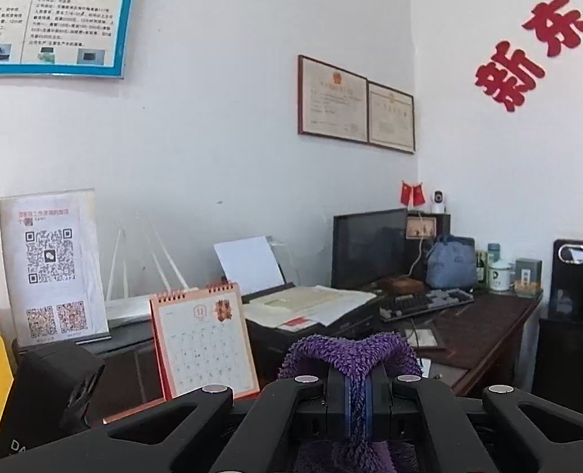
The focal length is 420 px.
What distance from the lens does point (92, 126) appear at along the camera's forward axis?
1.02 m

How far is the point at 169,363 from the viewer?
67.7 centimetres

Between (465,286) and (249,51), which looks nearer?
(249,51)

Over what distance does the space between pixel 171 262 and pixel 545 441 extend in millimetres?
1185

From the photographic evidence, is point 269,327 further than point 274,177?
No

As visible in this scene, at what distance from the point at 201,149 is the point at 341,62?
814 mm

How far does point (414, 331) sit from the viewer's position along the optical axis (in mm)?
1263

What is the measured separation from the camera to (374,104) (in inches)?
74.33

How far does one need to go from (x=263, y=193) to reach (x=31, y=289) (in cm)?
86.5

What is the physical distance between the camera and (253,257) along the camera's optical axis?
132.7 centimetres

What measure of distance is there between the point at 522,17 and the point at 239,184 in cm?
161.2

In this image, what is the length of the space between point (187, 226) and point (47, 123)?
52.5 centimetres

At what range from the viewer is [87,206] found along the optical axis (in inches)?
31.63

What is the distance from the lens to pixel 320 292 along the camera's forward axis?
1.26 metres

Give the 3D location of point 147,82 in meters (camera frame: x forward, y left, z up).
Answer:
(1.120, 0.429, 0.448)

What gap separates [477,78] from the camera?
1.88m

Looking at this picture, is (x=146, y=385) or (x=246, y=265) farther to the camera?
(x=246, y=265)

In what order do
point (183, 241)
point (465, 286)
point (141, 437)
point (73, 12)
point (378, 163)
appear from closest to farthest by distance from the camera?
point (141, 437) < point (73, 12) < point (183, 241) < point (465, 286) < point (378, 163)

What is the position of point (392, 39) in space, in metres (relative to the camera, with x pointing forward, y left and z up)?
(1.980, -0.491, 1.037)

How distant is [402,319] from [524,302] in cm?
56.5

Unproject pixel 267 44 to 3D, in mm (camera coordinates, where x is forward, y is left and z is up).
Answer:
(1418, 106, 698)

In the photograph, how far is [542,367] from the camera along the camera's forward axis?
1459mm

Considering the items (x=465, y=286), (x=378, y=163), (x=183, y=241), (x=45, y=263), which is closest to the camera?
(x=45, y=263)
